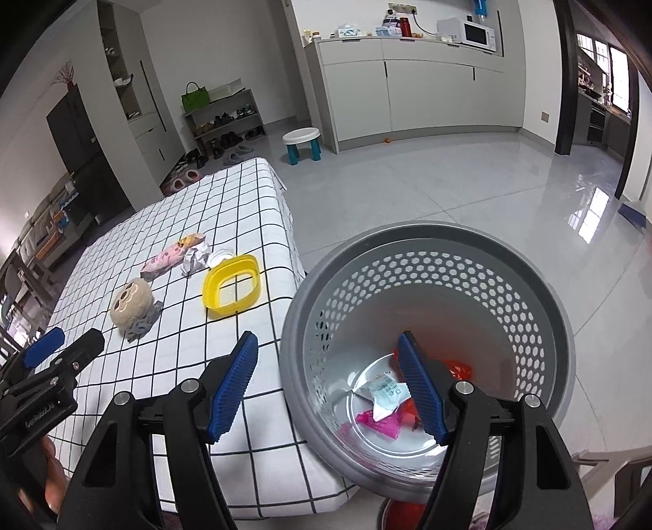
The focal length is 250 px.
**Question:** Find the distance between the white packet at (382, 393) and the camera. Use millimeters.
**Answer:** about 321 millimeters

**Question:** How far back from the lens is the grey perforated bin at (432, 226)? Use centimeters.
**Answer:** about 24.9 centimeters

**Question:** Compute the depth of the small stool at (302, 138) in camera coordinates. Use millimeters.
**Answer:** about 1412 millimeters

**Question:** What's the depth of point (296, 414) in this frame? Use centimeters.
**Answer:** about 15.0 centimeters

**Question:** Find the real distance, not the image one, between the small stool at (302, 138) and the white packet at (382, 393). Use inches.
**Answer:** about 60.4 inches

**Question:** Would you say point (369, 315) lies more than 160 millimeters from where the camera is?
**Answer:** yes

